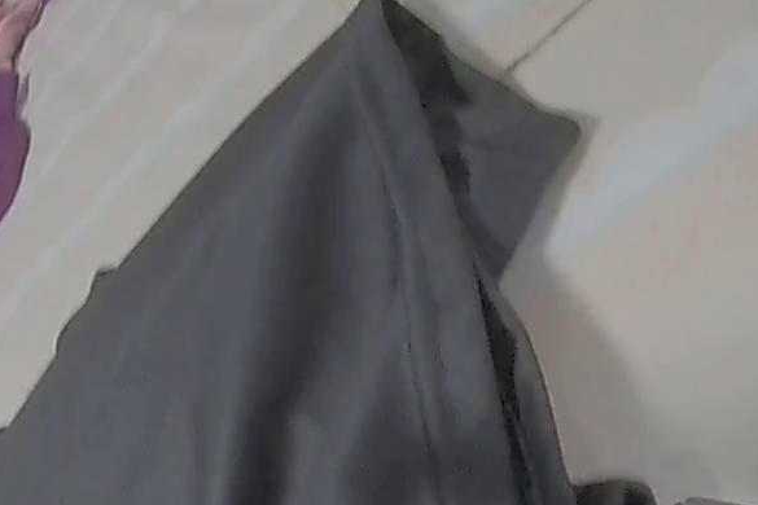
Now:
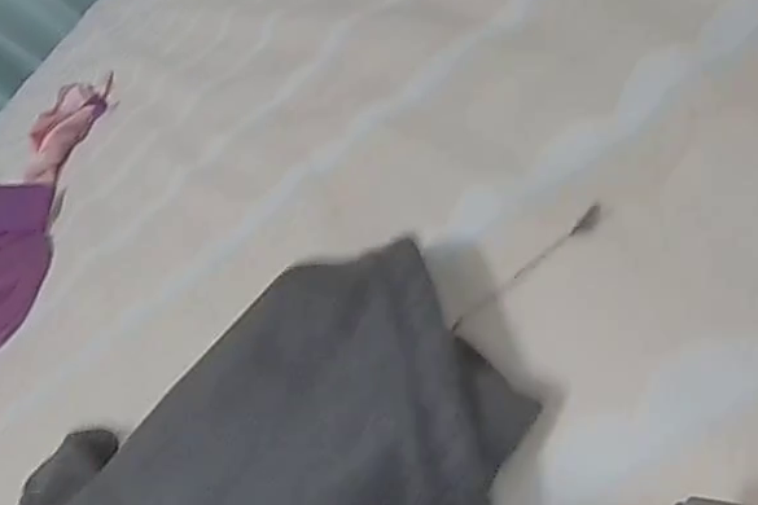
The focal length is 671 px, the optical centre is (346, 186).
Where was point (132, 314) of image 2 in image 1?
[141, 159]
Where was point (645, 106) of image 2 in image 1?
out of view
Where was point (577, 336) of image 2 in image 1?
[622, 58]
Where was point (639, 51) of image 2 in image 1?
out of view
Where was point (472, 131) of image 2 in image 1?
out of view
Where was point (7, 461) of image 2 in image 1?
[28, 336]
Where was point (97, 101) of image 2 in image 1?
out of view
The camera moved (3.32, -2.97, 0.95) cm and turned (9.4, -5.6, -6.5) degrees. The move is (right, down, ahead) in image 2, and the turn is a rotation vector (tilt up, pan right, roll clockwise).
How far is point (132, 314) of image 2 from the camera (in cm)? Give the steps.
In image 1: (141, 159)
Lens distortion: too large to triangulate
Estimated depth: about 29.9 cm
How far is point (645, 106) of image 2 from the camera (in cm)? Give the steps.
In image 1: out of view, so can't triangulate
Estimated depth: about 16.2 cm
